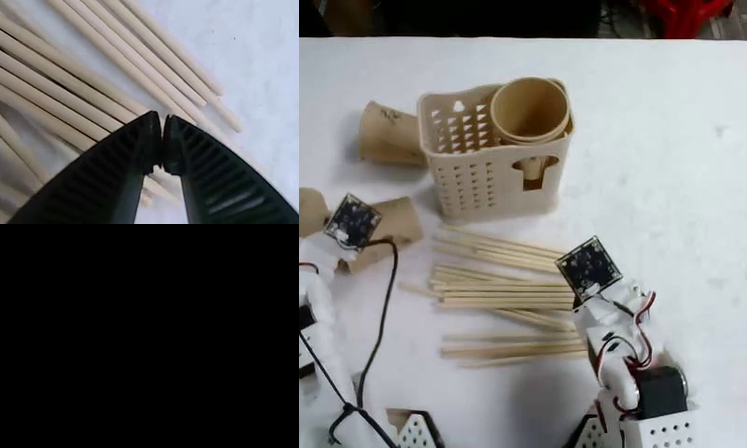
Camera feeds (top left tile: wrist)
Query: What's the camera's distance to the chopsticks located at <37, 49>?
1) 0.379 m 2) 0.037 m 3) 0.174 m 4) 0.080 m
Result: 3) 0.174 m
Query: What's the camera's distance to the point at <229, 60>?
1) 0.056 m 2) 0.030 m 3) 0.200 m 4) 0.106 m
Result: 3) 0.200 m
Query: What's the camera's distance to the point at <242, 83>?
1) 0.198 m 2) 0.092 m
Result: 1) 0.198 m
Query: What's the camera's distance to the point at <198, 15>?
1) 0.349 m 2) 0.203 m
Result: 2) 0.203 m
